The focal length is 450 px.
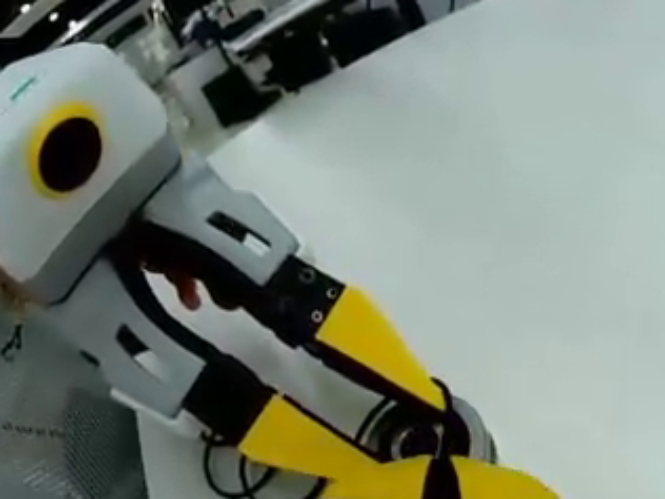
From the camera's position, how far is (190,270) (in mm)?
169

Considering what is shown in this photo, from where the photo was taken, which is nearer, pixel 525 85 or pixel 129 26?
pixel 525 85

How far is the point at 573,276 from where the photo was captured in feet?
0.549

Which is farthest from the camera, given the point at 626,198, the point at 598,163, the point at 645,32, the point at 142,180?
the point at 645,32

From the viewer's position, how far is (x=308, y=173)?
0.367 meters

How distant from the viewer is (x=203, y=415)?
12.5 cm

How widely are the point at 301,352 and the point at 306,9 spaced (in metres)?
0.531

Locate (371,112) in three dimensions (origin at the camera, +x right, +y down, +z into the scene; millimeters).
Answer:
(34, -129, 408)

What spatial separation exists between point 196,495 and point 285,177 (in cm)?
26.8

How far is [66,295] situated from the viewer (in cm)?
13.7

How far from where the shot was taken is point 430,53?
0.484 metres

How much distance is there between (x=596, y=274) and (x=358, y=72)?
45.6 centimetres

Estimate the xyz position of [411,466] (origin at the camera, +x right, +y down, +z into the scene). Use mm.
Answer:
(16, 52, 96)

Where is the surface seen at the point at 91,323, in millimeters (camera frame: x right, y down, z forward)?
(-83, 25, 135)

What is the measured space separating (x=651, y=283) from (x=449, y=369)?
0.090 metres

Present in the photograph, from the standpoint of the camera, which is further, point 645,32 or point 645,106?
point 645,32

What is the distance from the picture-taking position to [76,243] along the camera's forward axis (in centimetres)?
12.8

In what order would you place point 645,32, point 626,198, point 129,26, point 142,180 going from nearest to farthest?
point 142,180, point 626,198, point 645,32, point 129,26

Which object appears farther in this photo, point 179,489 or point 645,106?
point 645,106

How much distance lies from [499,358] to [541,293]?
3.5 centimetres

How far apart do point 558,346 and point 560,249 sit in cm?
5.3

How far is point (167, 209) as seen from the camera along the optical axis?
156 mm

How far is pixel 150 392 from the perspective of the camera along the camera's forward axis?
4.97 inches
